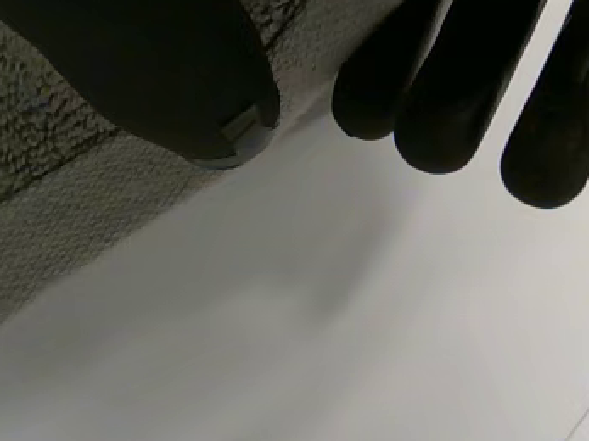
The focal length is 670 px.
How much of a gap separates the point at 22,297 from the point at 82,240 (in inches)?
0.70

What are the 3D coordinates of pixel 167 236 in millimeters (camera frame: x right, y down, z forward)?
(-32, 4, 173)

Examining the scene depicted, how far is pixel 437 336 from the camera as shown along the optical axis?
213 mm

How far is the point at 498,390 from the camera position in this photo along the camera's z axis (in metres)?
0.22

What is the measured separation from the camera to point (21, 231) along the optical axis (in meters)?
0.15

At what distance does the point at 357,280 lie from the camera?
0.20 m

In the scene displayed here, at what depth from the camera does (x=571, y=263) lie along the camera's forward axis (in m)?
0.25

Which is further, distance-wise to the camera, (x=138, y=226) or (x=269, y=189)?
(x=269, y=189)

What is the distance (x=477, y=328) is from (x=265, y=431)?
0.277ft

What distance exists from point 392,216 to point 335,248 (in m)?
0.03

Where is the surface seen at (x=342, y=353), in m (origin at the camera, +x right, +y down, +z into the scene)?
(0.014, 0.038, 0.194)

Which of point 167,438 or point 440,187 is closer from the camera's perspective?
point 167,438

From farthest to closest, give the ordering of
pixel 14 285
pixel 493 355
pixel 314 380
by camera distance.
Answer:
pixel 493 355, pixel 314 380, pixel 14 285

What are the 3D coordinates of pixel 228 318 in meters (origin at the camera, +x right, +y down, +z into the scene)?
(-0.017, 0.025, 0.179)

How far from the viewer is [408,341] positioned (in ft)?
0.68

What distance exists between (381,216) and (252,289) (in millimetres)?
52

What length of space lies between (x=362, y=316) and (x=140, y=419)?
0.07 meters

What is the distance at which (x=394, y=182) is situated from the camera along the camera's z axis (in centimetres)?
21.8

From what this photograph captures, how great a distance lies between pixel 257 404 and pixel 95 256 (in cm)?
5.6

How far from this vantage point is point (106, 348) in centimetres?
16.3

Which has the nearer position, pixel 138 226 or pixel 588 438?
pixel 138 226

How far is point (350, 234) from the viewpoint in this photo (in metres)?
0.20

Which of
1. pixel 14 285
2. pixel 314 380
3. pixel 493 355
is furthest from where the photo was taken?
pixel 493 355
